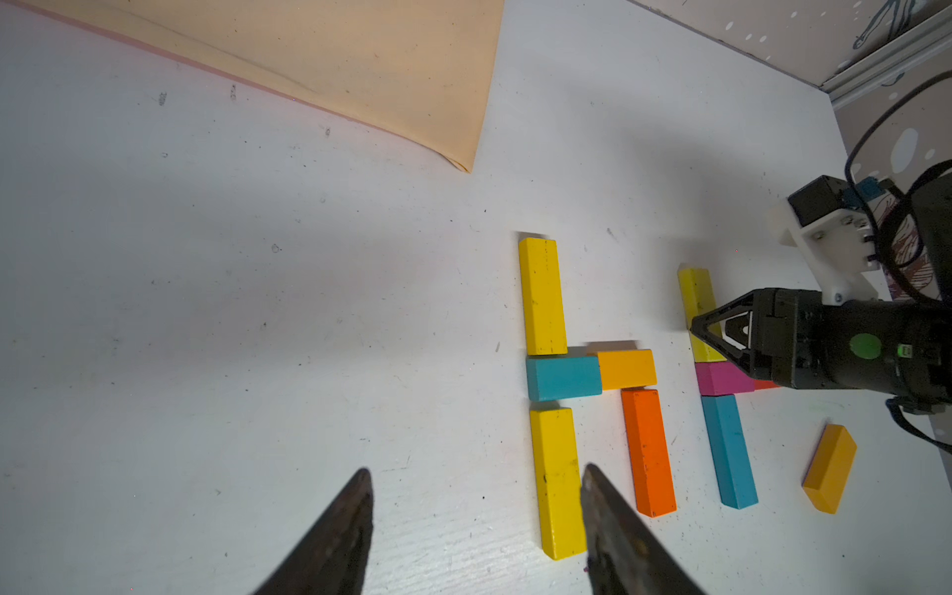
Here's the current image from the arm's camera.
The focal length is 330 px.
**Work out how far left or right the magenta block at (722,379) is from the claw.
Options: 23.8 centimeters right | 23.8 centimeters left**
23.8 centimeters right

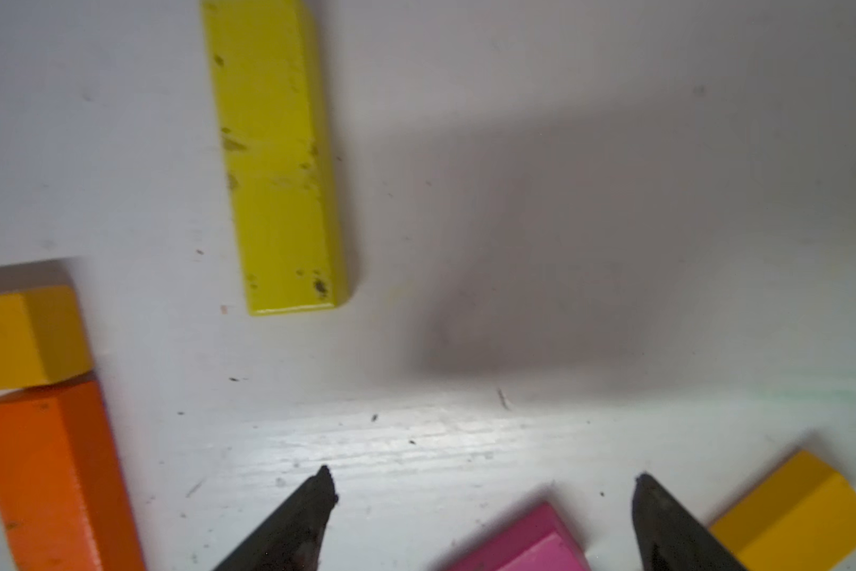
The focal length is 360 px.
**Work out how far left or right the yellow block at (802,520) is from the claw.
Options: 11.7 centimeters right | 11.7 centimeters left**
11.7 centimeters right

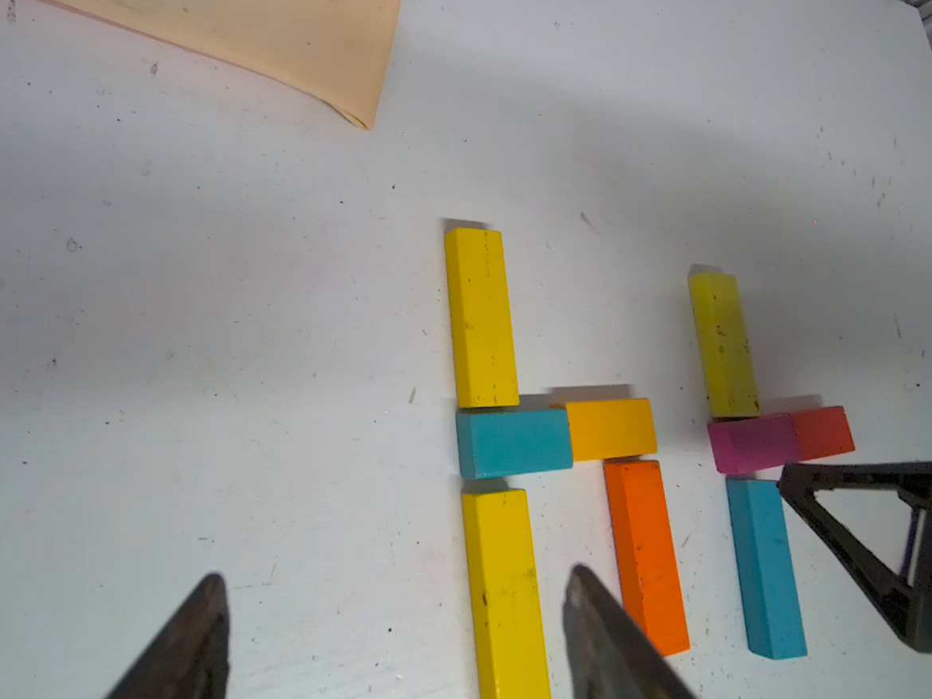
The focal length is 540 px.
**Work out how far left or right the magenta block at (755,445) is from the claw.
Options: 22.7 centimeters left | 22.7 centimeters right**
22.7 centimeters right

